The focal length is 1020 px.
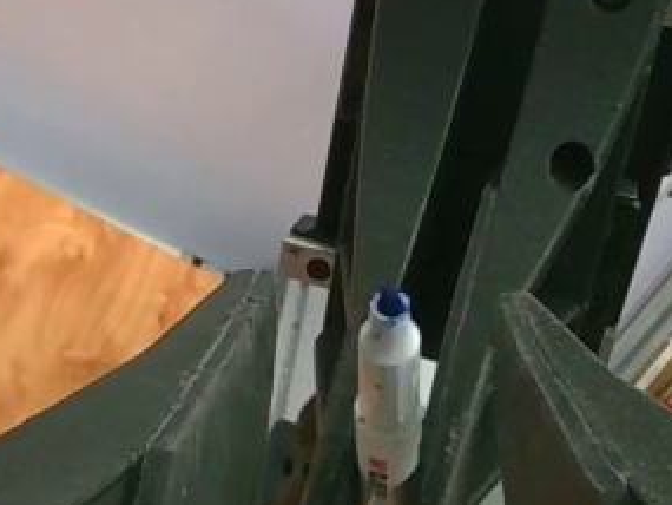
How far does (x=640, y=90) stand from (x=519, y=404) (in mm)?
101

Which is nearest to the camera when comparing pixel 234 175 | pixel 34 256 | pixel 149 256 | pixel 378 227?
pixel 378 227

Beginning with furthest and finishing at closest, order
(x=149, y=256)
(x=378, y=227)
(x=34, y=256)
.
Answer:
(x=149, y=256), (x=34, y=256), (x=378, y=227)

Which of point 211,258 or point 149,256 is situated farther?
point 211,258

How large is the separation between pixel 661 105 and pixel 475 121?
47 millimetres

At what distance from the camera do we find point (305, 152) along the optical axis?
852 millimetres

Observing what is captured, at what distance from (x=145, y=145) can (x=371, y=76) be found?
694mm

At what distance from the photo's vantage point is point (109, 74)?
0.830 metres

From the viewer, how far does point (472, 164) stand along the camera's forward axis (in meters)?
0.190

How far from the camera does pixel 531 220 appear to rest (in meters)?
0.179

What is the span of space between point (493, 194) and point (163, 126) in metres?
0.697

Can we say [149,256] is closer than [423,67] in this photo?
No

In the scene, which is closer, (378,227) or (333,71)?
(378,227)

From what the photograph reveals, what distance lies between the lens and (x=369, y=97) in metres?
0.188

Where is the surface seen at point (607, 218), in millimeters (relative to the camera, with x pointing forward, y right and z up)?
(202, 55, 7)

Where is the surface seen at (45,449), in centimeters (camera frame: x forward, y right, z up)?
(8.4, -2.3, -1.6)

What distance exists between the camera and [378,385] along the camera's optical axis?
0.452 feet

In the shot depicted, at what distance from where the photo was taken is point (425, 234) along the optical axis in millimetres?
186

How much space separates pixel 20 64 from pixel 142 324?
0.254 meters

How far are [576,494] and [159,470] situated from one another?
3.2 centimetres

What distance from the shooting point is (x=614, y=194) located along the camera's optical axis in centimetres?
20.0

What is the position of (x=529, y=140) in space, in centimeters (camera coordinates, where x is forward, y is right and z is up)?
(18.1, 3.5, 2.0)

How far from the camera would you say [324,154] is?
851mm
